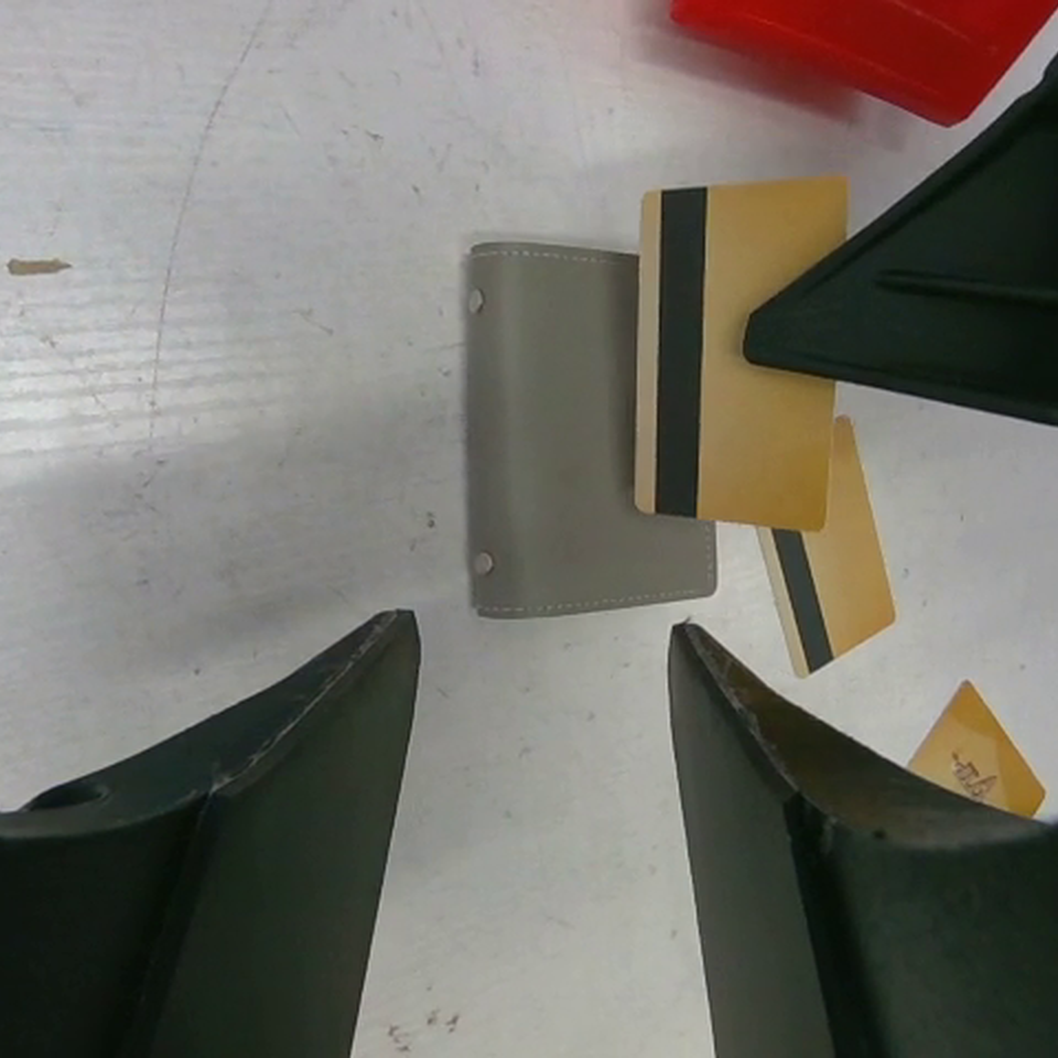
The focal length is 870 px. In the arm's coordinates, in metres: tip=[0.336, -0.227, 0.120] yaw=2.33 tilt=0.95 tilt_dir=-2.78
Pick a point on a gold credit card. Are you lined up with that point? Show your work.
Gold credit card: at (732, 430)
Going straight down, the gripper lands at: (372, 586)
Error right in the picture ≈ 0.076 m
Error up in the picture ≈ 0.042 m
Picture right, in the arm's axes = (cos(yaw), sin(yaw)) = (cos(2.33), sin(2.33)) = (-0.688, 0.725)
Picture up, in the arm's axes = (-sin(yaw), cos(yaw)) = (-0.725, -0.688)
Move = error right × picture right + error up × picture up = 0.076 × (-0.688, 0.725) + 0.042 × (-0.725, -0.688) = (-0.083, 0.026) m
Target = tip + move = (0.336, -0.227) + (-0.083, 0.026) = (0.253, -0.201) m
Distance to move = √((-0.083)² + 0.026²) = 0.087 m
Lined up (within 0.02 m)? 0.087 ≥ 0.02, so no
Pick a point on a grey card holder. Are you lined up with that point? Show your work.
Grey card holder: at (560, 538)
Going straight down, the gripper lands at: (372, 586)
Error right in the picture ≈ 0.050 m
Error up in the picture ≈ 0.013 m
Picture right, in the arm's axes = (cos(yaw), sin(yaw)) = (cos(2.33), sin(2.33)) = (-0.688, 0.725)
Picture up, in the arm's axes = (-sin(yaw), cos(yaw)) = (-0.725, -0.688)
Move = error right × picture right + error up × picture up = 0.050 × (-0.688, 0.725) + 0.013 × (-0.725, -0.688) = (-0.044, 0.027) m
Target = tip + move = (0.336, -0.227) + (-0.044, 0.027) = (0.292, -0.200) m
Distance to move = √((-0.044)² + 0.027²) = 0.052 m
Lined up (within 0.02 m)? 0.052 ≥ 0.02, so no
